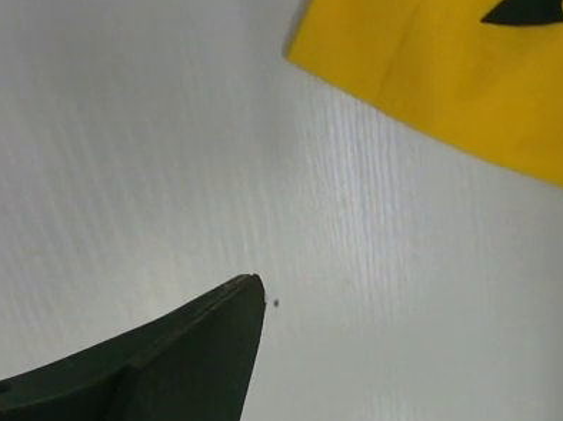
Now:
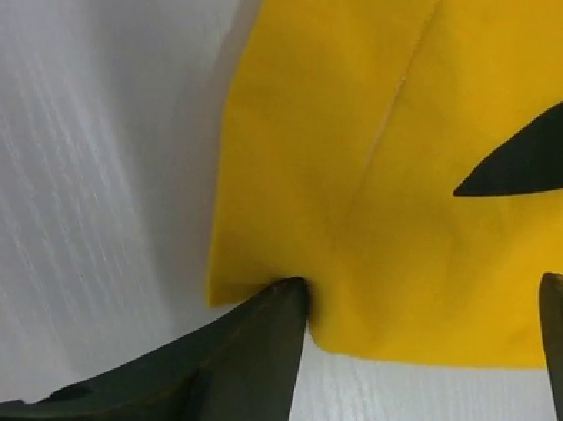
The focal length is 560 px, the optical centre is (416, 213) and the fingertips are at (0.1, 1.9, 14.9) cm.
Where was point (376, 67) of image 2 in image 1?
out of view
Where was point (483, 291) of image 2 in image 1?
[500, 96]
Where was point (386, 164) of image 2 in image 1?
out of view
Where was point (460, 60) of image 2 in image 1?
out of view
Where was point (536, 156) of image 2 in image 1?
[538, 3]
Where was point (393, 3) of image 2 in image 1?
out of view
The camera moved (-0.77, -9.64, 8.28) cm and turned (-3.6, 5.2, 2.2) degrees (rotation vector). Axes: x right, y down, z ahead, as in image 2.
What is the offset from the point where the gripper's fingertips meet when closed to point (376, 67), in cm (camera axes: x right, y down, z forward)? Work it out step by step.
In image 1: out of view, so can't triangulate
Depth ≈ 13.4 cm
Right of the camera = (x - centre x) × depth / focal length = (376 - 416) × 13.4 / 560 = -1.0 cm
Down from the camera = (y - centre y) × depth / focal length = (67 - 213) × 13.4 / 560 = -3.5 cm
Offset = (right, down, depth) - fingertips = (-1.0, -3.5, 13.4) - (0.1, 1.9, 14.9) = (-1.1, -5.4, -1.5) cm
Between the fingers? no
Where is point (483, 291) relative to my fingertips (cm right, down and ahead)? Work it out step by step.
In image 1: (500, 96)
Lens distortion: small
Corrected for the turn = (500, 96) rotated by (3.6, -5.2, -2.2) degrees = (444, 58)
Parallax in y = 58 - 291 = -233 px
Pixels from centre = 58 - 213 = -155 px
Depth = (focal length × move down - pixels from centre × move ahead) / parallax = (560 × (-9.64) - (-155) × 8.28) / (-233) = (-5398.4 - (-1283.4)) / (-233) = -4115 / (-233) = 17.7 cm
Right of the camera = (x - centre x) × depth / focal length = (483 - 416) × 17.7 / 560 = 2.1 cm
Down from the camera = (y - centre y) × depth / focal length = (291 - 213) × 17.7 / 560 = 2.5 cm
Offset = (right, down, depth) - fingertips = (2.1, 2.5, 17.7) - (0.1, 1.9, 14.9) = (2.0, 0.6, 2.8) cm
Between the fingers? no
